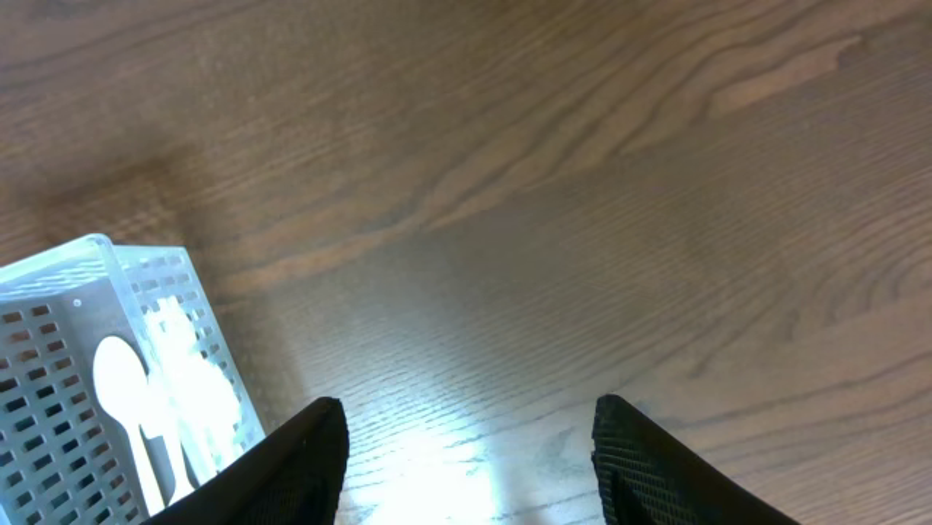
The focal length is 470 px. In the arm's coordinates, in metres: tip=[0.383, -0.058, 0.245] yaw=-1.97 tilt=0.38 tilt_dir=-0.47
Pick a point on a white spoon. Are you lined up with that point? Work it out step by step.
White spoon: pixel (121, 385)
Going straight down, the gripper lands at: (454, 289)
Gap right in the picture ~ -0.248 m
Gap up in the picture ~ -0.072 m
Picture right, in the arm's axes = (cos(yaw), sin(yaw)) = (cos(-1.97), sin(-1.97)) = (-0.389, -0.921)
Picture up, in the arm's axes = (-sin(yaw), cos(yaw)) = (0.921, -0.389)
Move = gap right * picture right + gap up * picture up = -0.248 * (-0.389, -0.921) + (-0.072) * (0.921, -0.389) = (0.030, 0.256) m
Goal = tip + move = (0.383, -0.058) + (0.030, 0.256) = (0.413, 0.198) m
Distance to move = sqrt(0.030**2 + 0.256**2) = 0.258 m
Lined up (within 0.02 m)? 0.258 >= 0.02, so no
